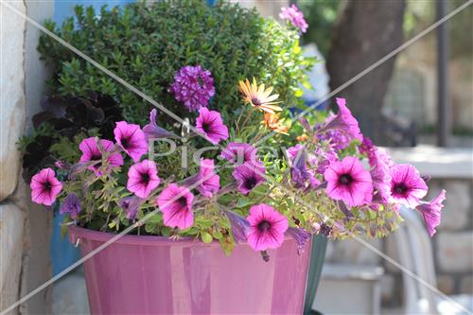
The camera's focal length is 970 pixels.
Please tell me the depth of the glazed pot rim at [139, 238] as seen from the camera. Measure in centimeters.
roughly 123.0 cm
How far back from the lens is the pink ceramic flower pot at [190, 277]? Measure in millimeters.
roughly 1232 mm
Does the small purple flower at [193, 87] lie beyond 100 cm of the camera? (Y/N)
Y
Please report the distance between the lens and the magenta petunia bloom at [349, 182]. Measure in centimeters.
roughly 120.6 cm
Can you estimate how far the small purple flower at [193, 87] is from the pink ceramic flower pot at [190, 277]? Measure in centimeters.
roughly 30.0 cm
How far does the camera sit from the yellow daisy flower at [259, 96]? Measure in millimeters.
roughly 1318 mm
